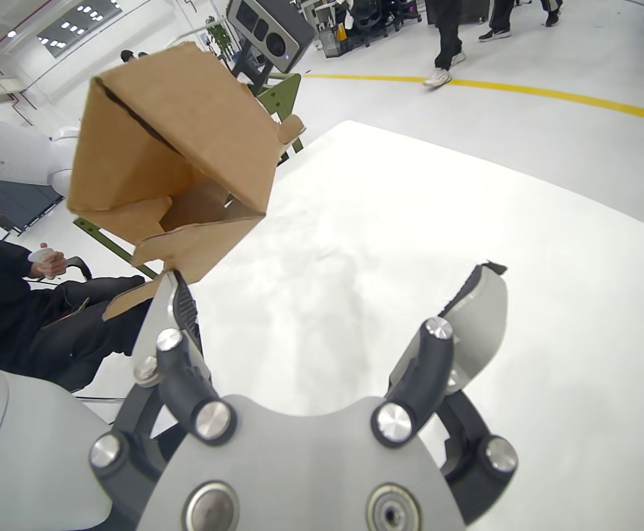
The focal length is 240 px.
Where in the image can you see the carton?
(166, 151)

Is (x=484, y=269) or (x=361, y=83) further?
(x=361, y=83)

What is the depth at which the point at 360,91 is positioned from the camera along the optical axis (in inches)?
107.26

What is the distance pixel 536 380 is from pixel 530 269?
132 mm

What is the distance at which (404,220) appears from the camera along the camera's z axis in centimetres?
41.0

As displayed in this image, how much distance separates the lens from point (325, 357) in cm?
33.3

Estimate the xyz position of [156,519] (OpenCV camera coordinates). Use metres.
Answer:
(-0.030, 0.051, 0.044)

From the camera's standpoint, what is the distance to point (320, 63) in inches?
162.84

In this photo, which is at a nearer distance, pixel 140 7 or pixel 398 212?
pixel 398 212

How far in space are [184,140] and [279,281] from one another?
0.359 meters

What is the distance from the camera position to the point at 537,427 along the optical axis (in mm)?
204

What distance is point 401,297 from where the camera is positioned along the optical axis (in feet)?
1.102

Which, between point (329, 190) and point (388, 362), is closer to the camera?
point (388, 362)

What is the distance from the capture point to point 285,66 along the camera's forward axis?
0.210 m

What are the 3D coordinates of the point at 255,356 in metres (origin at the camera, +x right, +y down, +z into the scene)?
(-0.087, 0.150, 0.381)

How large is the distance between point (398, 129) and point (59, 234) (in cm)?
456.6

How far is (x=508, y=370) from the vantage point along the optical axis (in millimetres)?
239

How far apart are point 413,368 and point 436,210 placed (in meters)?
0.386
